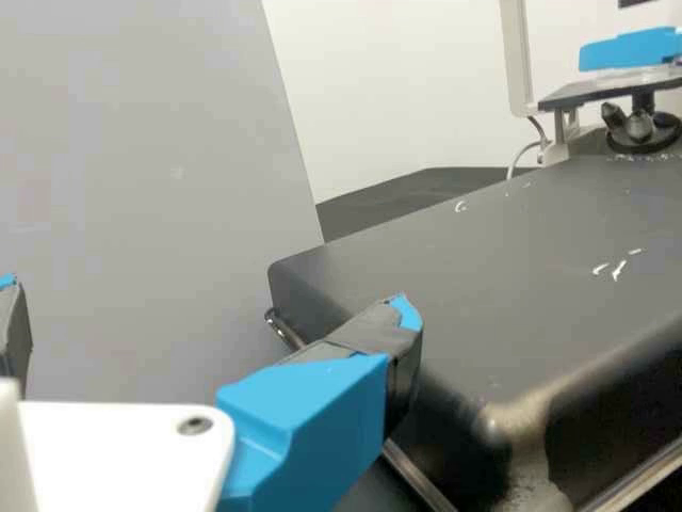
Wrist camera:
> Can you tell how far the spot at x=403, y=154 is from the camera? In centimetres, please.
around 114.6 cm
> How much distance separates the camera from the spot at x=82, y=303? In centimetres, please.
around 30.6 cm
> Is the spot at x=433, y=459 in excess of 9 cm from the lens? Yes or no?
yes
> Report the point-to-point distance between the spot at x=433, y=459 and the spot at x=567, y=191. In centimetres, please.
around 25.0 cm
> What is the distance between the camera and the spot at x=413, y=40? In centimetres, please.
around 107.9 cm
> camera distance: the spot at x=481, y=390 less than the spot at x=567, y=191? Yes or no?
yes
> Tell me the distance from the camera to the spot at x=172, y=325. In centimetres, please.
around 33.4 cm
